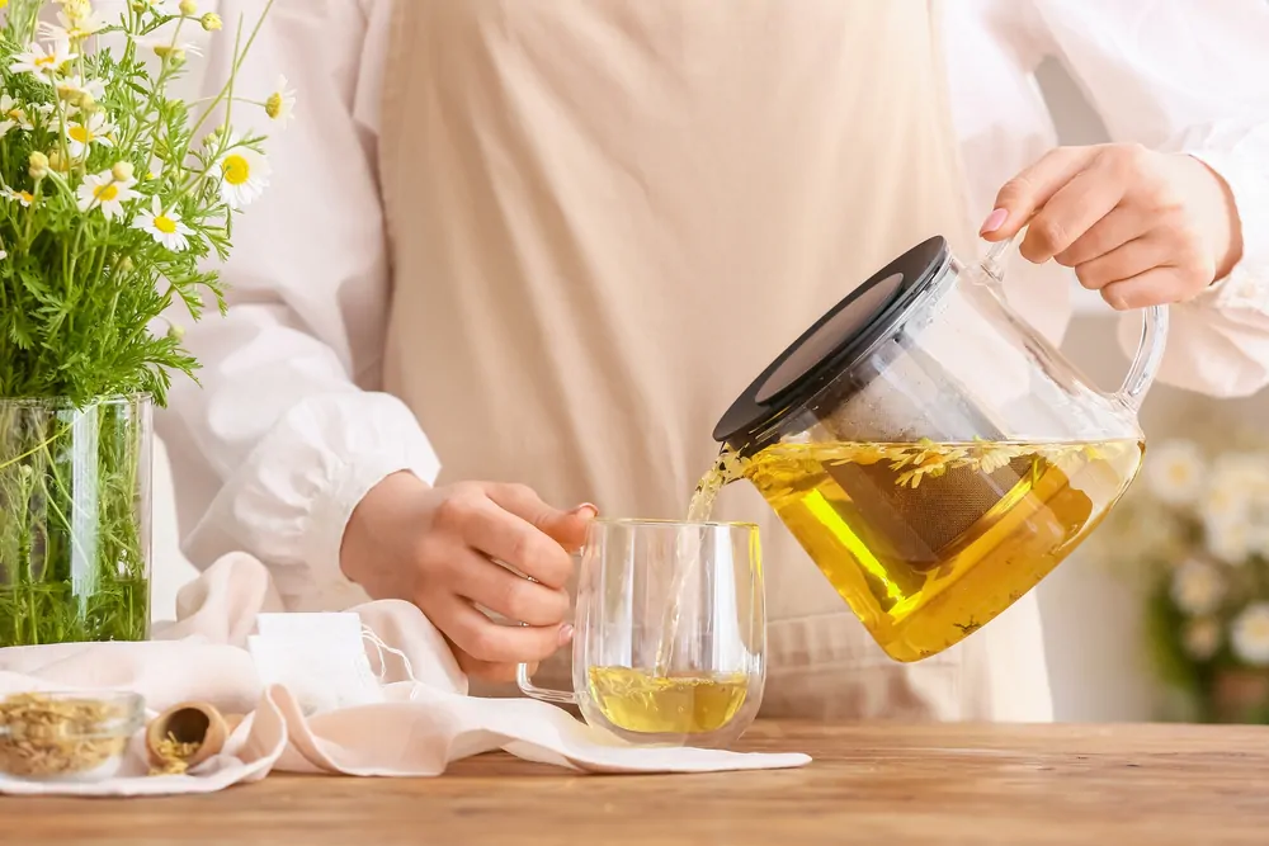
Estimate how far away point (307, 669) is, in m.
1.24
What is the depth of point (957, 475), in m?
1.22
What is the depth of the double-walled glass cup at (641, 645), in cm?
121.3
